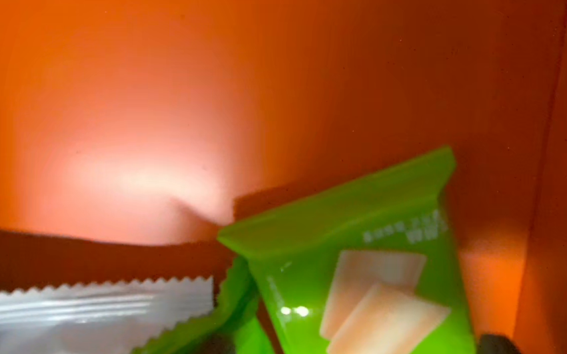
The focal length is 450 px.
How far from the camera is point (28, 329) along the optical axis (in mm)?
107

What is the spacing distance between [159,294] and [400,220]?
5.3 cm

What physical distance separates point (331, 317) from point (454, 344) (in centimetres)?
2.9

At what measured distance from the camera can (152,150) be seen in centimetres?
10.7

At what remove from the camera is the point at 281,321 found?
0.340ft

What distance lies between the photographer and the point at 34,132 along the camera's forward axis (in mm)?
108

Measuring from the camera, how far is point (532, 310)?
10.7 centimetres

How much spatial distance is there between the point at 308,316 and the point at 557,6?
0.270ft

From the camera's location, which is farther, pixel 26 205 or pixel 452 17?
pixel 26 205

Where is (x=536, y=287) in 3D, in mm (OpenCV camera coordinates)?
(62, 25, 105)

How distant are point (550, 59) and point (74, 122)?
4.15 inches

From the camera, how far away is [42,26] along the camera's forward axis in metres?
0.10

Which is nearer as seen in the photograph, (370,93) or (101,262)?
(370,93)

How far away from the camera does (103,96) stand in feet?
0.34

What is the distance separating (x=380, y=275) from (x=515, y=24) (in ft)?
0.19

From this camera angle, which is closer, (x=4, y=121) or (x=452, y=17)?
(x=452, y=17)

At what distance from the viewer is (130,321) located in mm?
105

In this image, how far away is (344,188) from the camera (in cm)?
10.3

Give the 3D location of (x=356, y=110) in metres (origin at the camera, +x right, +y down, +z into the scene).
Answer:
(0.017, -0.014, 0.098)

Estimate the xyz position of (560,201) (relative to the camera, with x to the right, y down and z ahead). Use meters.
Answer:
(0.061, 0.005, 0.092)

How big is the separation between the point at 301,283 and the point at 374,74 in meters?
0.04
